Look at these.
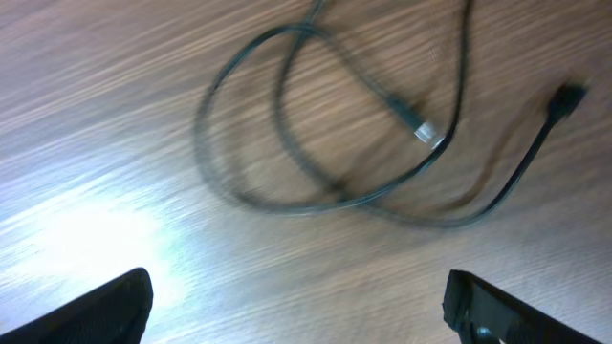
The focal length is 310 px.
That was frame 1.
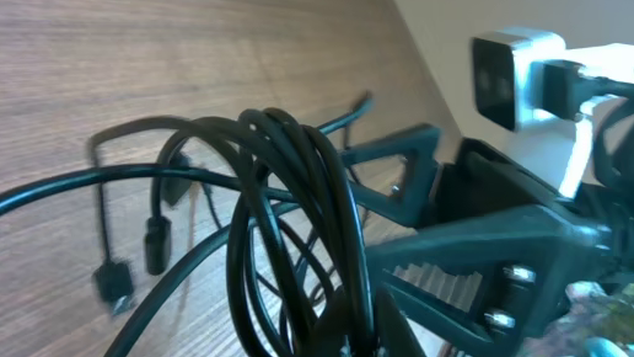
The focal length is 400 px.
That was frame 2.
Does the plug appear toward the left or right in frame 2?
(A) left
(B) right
A
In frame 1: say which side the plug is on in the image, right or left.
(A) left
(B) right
B
